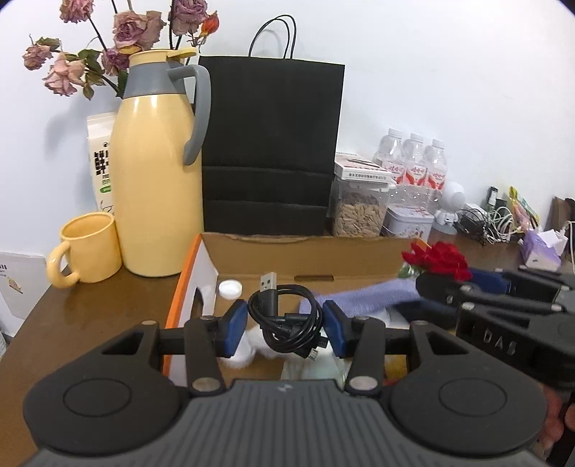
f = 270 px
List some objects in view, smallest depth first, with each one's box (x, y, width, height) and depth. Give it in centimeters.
- red flower: [402, 242, 70, 40]; 17.2 cm
- red flower: [201, 11, 19, 25]; 24.5 cm
- yellow thermos jug: [109, 48, 102, 229]; 27.9 cm
- yellow mug: [47, 212, 75, 76]; 29.6 cm
- white carton: [87, 112, 29, 102]; 33.1 cm
- cardboard box: [164, 233, 247, 153]; 38.0 cm
- white carton: [334, 153, 61, 35]; 42.6 cm
- black paper bag: [200, 56, 145, 179]; 44.0 cm
- clear plastic jar: [332, 177, 57, 60]; 48.6 cm
- clear plastic water bottle: [373, 128, 32, 56]; 54.8 cm
- clear plastic water bottle: [424, 139, 24, 73]; 55.3 cm
- clear plastic water bottle: [401, 133, 28, 76]; 56.9 cm

